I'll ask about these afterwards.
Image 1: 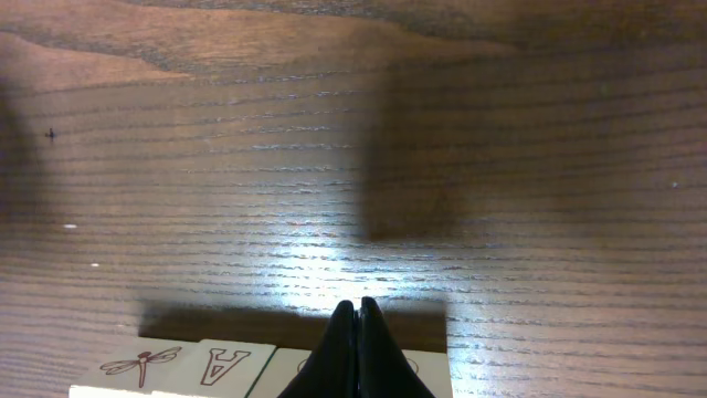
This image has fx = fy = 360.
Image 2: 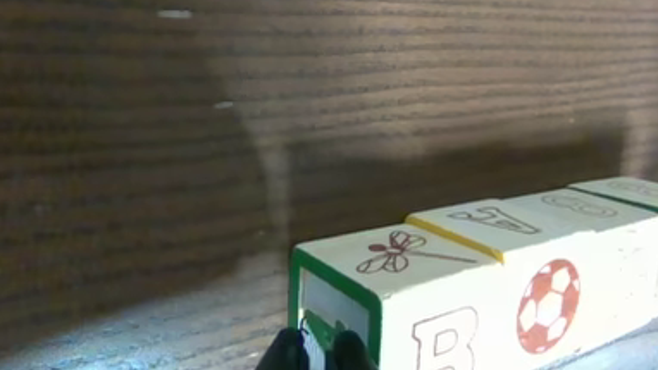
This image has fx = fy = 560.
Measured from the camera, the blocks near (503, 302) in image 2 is eleven centimetres away.
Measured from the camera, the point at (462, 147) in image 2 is fourteen centimetres away.
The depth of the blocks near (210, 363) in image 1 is twelve centimetres.
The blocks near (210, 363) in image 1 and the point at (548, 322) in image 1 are eleven centimetres apart.
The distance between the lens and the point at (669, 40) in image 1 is nine centimetres.
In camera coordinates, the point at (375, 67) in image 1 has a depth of eleven centimetres.
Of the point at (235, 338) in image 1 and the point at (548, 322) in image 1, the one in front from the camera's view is the point at (548, 322) in image 1.
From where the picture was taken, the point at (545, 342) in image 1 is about eleven centimetres away.
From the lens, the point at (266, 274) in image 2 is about eleven centimetres away.
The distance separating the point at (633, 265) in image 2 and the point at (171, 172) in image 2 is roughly eleven centimetres.
